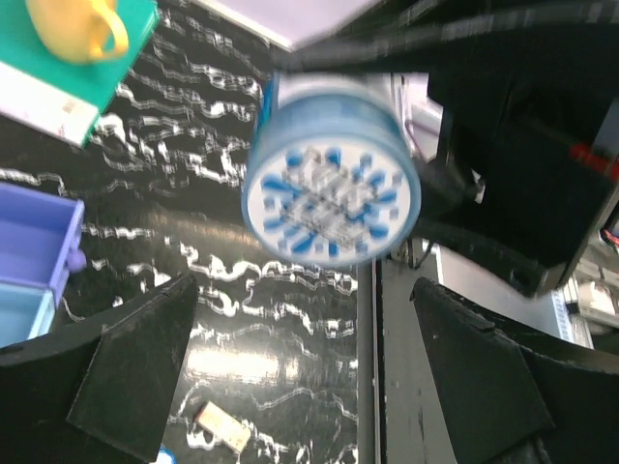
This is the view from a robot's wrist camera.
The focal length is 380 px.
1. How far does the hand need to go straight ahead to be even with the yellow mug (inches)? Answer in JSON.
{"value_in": 12.4}
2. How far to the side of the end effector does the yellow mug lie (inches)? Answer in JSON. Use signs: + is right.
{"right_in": -9.3}
